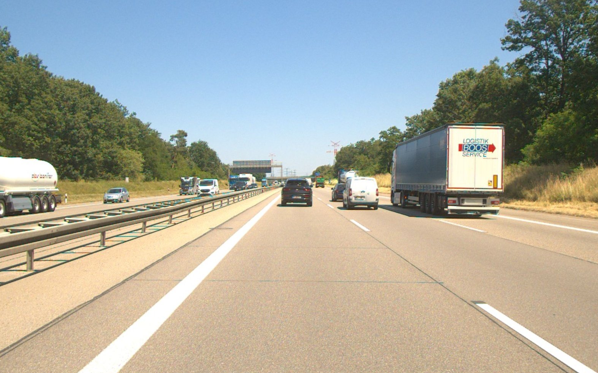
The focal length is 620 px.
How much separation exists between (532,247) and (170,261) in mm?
8812

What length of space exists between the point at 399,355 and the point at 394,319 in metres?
1.50

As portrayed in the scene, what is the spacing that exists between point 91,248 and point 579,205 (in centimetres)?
2706

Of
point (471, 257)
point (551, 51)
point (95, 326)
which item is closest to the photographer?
point (95, 326)

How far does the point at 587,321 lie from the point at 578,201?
2934 centimetres

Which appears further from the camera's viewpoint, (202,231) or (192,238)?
(202,231)

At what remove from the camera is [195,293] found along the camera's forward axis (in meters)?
8.51

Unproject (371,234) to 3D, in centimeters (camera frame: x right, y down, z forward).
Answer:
(217, 138, 1839)

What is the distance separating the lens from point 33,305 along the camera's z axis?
7709 millimetres

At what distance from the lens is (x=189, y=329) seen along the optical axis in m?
6.43

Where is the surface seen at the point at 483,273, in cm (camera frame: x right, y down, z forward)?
(319, 144, 1065)

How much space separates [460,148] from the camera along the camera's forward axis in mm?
26313

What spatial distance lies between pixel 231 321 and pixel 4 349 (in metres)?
2.30

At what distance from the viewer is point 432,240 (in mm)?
16762

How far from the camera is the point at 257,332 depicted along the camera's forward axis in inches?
249

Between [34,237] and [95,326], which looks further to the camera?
[34,237]

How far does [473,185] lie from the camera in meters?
26.3

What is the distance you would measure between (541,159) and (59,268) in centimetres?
4598

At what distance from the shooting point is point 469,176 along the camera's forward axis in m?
26.3

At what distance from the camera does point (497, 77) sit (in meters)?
68.4

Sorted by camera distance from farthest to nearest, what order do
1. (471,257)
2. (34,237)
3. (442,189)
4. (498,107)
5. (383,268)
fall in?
(498,107) → (442,189) → (471,257) → (383,268) → (34,237)

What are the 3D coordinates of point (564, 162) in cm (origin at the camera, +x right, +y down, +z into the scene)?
(2103, -184, 4855)

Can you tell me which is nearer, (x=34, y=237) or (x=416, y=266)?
(x=34, y=237)
